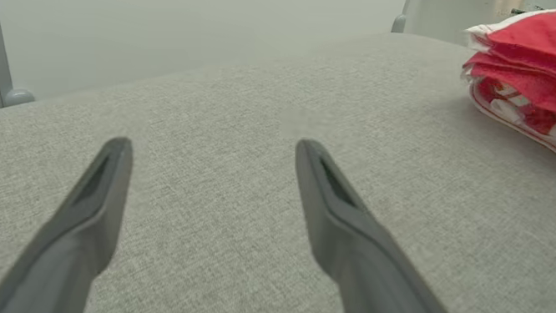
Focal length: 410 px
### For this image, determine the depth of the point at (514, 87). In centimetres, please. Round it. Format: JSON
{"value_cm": 33}

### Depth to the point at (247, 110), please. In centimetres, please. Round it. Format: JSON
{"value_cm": 30}

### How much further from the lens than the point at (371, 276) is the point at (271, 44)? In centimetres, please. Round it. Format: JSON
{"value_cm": 75}

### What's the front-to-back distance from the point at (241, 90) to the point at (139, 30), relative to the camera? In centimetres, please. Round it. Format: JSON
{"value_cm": 28}

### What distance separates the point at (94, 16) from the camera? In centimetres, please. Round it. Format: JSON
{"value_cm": 55}

